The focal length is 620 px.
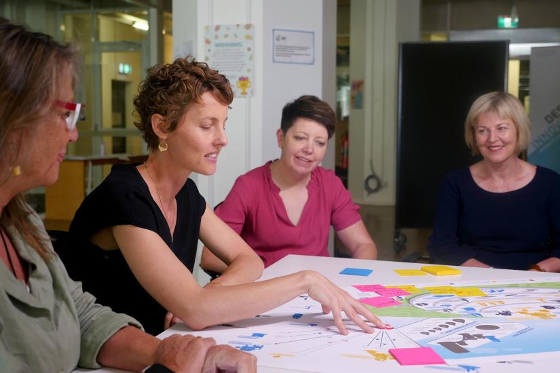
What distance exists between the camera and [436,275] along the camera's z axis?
2312mm

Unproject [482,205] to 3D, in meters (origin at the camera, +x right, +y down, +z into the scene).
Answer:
(1.02, 0.10, 3.09)

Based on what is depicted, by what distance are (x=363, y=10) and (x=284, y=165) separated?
7.84m

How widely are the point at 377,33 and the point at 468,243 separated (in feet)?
25.0

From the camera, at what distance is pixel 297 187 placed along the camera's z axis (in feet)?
10.0

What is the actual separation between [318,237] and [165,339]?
1.64m

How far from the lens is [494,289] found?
2068 mm

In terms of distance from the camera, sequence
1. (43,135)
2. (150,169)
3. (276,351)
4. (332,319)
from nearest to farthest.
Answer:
(43,135) → (276,351) → (332,319) → (150,169)

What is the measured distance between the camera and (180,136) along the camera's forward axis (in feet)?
6.57

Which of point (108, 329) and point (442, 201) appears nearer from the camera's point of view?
point (108, 329)

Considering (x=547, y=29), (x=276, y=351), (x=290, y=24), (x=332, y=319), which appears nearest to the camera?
(x=276, y=351)

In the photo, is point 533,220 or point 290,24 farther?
point 290,24

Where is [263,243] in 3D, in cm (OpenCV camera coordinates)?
(-8, 27, 295)

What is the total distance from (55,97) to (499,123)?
2432mm

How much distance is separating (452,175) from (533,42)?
898cm

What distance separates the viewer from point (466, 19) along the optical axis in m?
11.5

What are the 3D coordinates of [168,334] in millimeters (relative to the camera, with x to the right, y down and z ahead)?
(-286, 381, 1588)

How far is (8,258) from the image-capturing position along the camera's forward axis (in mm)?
1312

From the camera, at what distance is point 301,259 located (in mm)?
2645

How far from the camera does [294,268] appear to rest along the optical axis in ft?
7.98

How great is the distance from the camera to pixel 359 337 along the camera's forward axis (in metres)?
1.57

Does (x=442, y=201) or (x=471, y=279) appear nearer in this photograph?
(x=471, y=279)

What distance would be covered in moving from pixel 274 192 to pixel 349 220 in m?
0.41
